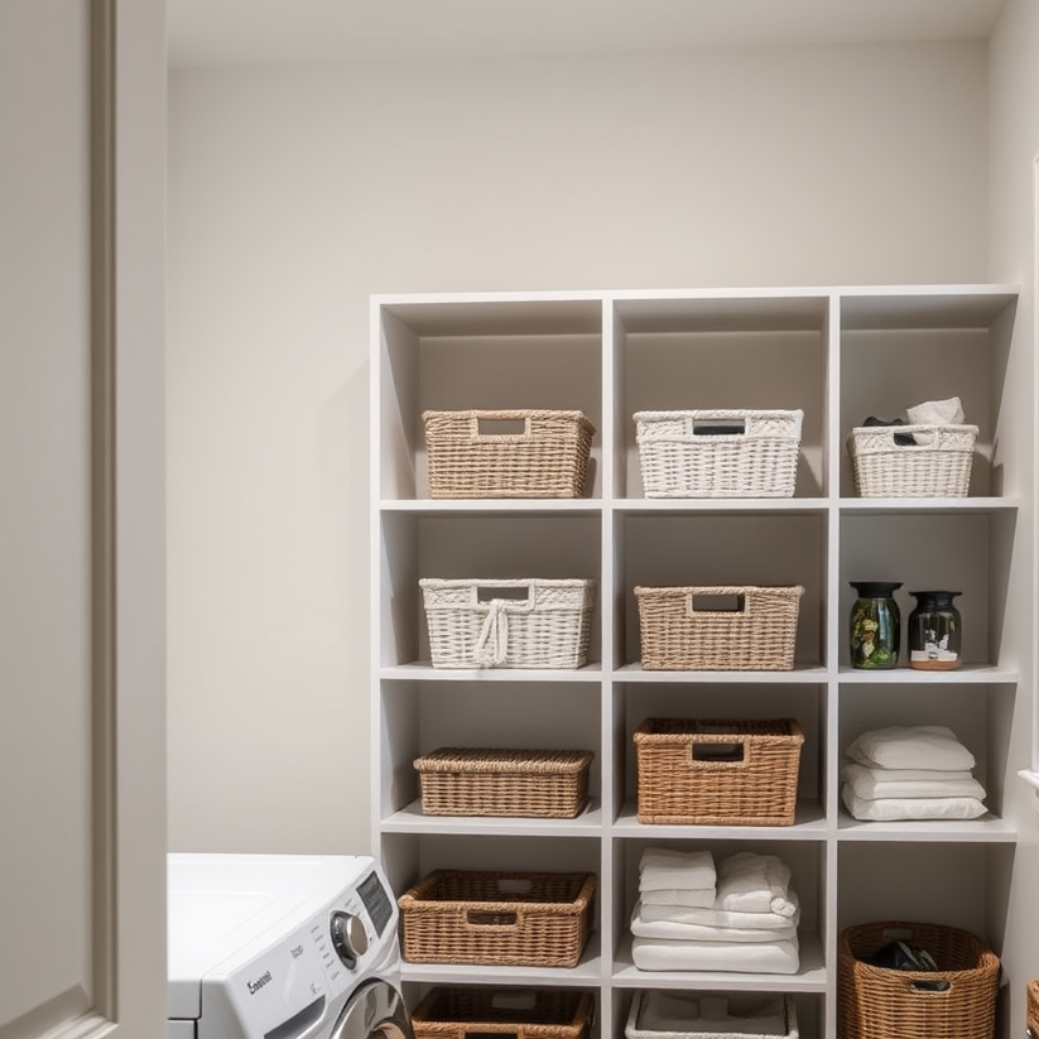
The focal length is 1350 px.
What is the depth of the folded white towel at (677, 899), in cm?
312.9
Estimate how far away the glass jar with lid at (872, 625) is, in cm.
315.2
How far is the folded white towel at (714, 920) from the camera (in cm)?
310.9
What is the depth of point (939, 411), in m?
3.084
